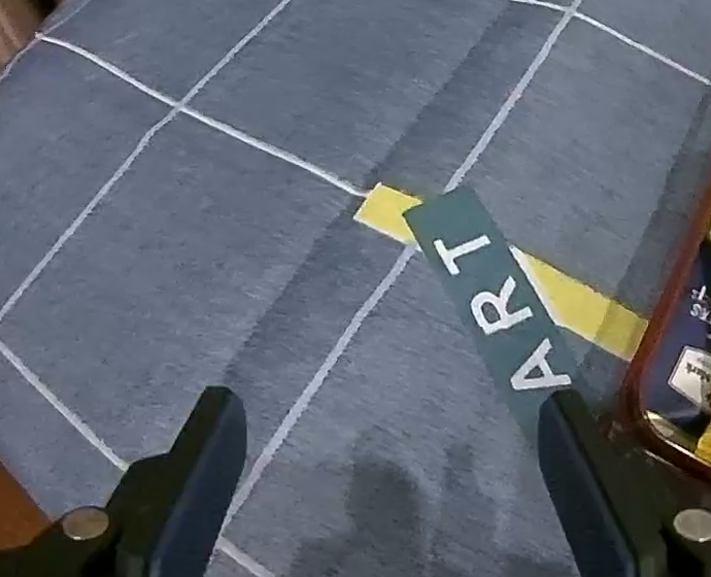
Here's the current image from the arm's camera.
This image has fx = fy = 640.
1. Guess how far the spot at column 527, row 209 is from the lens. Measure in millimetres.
It's roughly 214 millimetres from the lens.
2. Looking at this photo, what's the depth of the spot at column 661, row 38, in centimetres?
I'd say 24.1 centimetres.
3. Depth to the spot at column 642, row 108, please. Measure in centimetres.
22.7 centimetres or so.
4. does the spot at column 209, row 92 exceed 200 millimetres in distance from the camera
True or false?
true
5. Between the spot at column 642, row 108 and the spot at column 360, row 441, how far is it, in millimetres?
roughly 168 millimetres
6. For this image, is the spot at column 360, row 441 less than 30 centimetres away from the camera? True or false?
true
